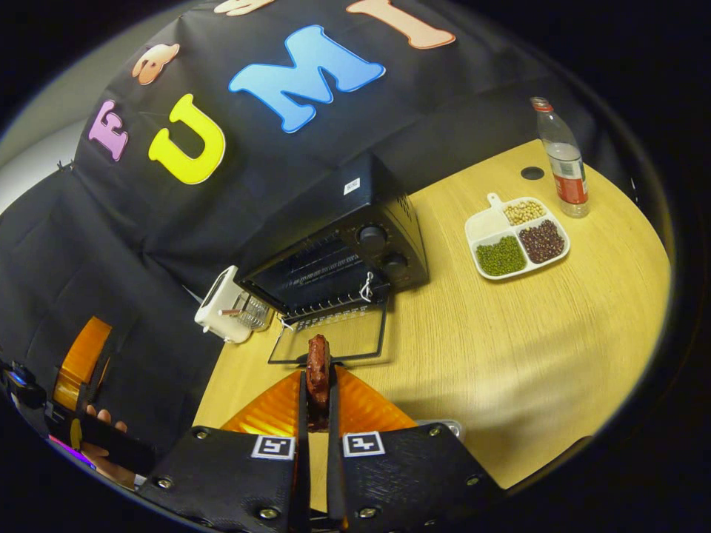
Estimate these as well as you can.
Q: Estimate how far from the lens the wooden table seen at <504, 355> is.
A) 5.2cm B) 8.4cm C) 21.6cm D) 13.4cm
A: C
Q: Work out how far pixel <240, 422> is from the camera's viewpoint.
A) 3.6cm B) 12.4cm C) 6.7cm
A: C
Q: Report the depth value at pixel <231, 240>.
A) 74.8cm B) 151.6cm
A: A
